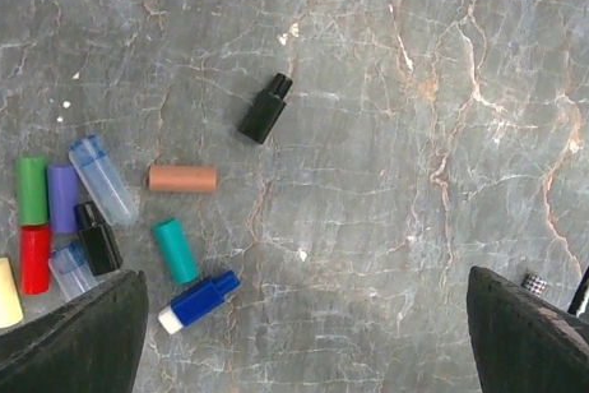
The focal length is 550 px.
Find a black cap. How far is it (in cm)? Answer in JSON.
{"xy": [268, 105], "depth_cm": 25.5}
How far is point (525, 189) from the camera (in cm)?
30.1
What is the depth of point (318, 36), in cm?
26.6
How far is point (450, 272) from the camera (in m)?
0.30
